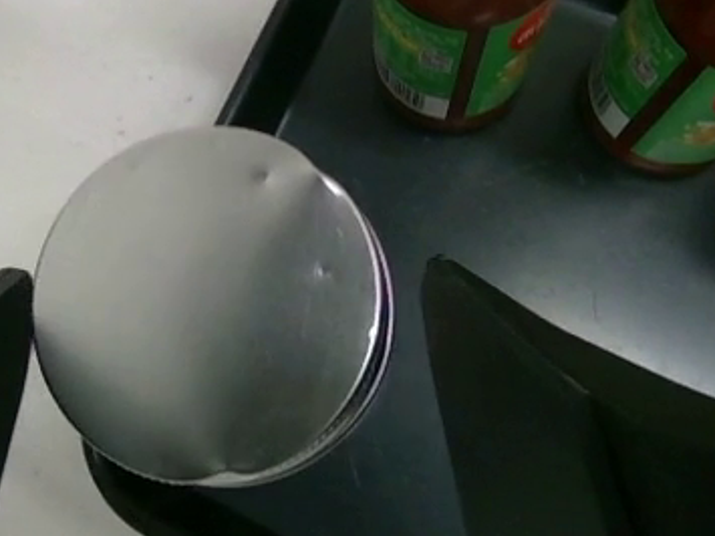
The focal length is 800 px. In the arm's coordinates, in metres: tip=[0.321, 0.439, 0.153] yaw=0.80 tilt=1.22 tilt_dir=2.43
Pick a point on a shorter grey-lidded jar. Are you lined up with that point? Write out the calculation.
Shorter grey-lidded jar: pixel (216, 293)
Spot straight below the gripper: (226, 283)
Gap right in the image ≈ 0.004 m
Gap up in the image ≈ -0.007 m
Image right, in the arm's axes = (cos(yaw), sin(yaw)) = (cos(0.80), sin(0.80)) = (0.697, 0.717)
Image up, in the arm's axes = (-sin(yaw), cos(yaw)) = (-0.717, 0.697)
Move = gap right × image right + gap up × image up = 0.004 × (0.697, 0.717) + (-0.007) × (-0.717, 0.697) = (0.008, -0.002) m
Goal = tip + move = (0.321, 0.439) + (0.008, -0.002) = (0.329, 0.437) m
Distance to move = √(0.008² + (-0.002)²) = 0.008 m
Lined up (within 0.02 m)? 0.008 < 0.02, so yes
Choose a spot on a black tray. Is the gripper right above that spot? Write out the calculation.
Black tray: pixel (699, 275)
Spot straight below the gripper: (226, 283)
Gap right in the image ≈ 0.131 m
Gap up in the image ≈ 0.023 m
Image right, in the arm's axes = (cos(yaw), sin(yaw)) = (cos(0.80), sin(0.80)) = (0.697, 0.717)
Image up, in the arm's axes = (-sin(yaw), cos(yaw)) = (-0.717, 0.697)
Move = gap right × image right + gap up × image up = 0.131 × (0.697, 0.717) + 0.023 × (-0.717, 0.697) = (0.075, 0.110) m
Goal = tip + move = (0.321, 0.439) + (0.075, 0.110) = (0.396, 0.549) m
Distance to move = √(0.075² + 0.110²) = 0.133 m
Lined up (within 0.02 m)? 0.133 ≥ 0.02, so no
